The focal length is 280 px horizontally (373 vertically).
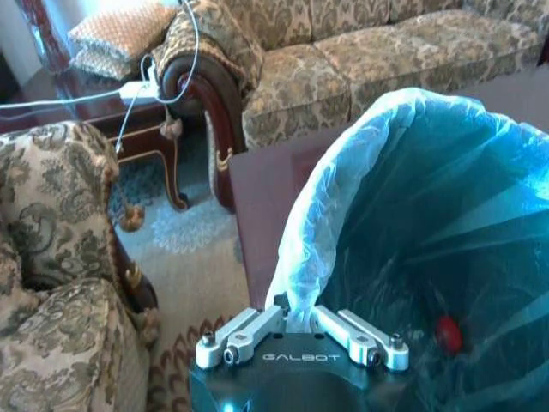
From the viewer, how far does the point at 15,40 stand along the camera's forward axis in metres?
1.67

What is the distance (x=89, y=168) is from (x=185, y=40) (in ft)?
2.02

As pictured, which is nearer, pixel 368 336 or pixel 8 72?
pixel 368 336

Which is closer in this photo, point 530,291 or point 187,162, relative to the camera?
point 530,291

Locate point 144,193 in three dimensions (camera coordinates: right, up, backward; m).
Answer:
(-0.790, 0.062, -1.618)

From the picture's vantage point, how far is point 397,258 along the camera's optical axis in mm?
299

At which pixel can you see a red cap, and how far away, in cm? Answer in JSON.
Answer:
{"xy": [446, 333], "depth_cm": 28.7}

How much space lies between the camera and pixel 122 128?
1210mm

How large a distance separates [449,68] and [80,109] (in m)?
1.75

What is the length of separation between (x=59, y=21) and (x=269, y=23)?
129.1cm

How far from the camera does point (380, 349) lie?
134 mm

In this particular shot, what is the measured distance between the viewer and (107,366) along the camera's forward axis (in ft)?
2.04

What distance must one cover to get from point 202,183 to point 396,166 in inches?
55.59

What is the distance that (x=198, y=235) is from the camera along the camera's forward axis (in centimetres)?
138.1

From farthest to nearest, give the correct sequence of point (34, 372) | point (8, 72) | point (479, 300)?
point (8, 72)
point (34, 372)
point (479, 300)

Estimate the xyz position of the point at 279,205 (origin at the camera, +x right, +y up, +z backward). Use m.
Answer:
(0.000, 0.005, -0.724)

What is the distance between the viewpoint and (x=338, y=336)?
0.15 metres

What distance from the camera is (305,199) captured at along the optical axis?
0.637 feet
